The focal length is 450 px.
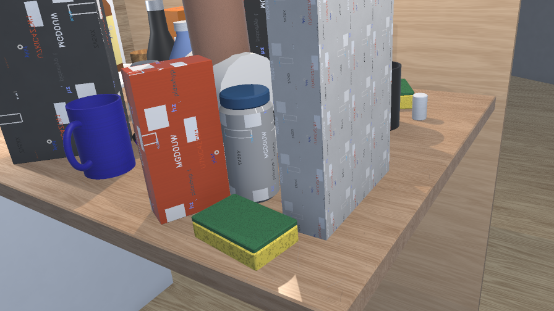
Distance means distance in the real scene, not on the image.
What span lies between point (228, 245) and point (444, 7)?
74.2cm

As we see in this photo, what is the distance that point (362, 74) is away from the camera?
487 mm

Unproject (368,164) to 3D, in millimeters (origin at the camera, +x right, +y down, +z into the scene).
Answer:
(113, 11, 548)

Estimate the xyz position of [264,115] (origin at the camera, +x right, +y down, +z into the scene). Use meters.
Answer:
(-0.014, -0.047, 0.521)

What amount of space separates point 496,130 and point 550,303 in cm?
100.0

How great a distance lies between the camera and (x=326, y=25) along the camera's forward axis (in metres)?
0.401

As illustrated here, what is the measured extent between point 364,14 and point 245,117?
17.1cm

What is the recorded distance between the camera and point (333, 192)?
0.474m

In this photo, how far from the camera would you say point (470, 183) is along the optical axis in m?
1.049

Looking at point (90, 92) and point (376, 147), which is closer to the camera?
point (376, 147)

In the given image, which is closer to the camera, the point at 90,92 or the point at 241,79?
the point at 241,79

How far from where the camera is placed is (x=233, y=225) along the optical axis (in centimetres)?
47.0

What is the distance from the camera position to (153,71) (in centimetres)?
47.2

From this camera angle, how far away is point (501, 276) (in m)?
1.752

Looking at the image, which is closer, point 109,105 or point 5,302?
point 109,105

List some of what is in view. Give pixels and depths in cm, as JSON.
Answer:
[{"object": "mug", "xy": [99, 136], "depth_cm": 64.1}, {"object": "sponge", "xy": [245, 230], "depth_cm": 46.0}, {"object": "jar", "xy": [250, 141], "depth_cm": 52.4}, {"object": "cylinder", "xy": [419, 107], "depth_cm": 77.5}]

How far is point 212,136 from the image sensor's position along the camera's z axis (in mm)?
531

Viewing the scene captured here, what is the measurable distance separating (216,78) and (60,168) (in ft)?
1.026
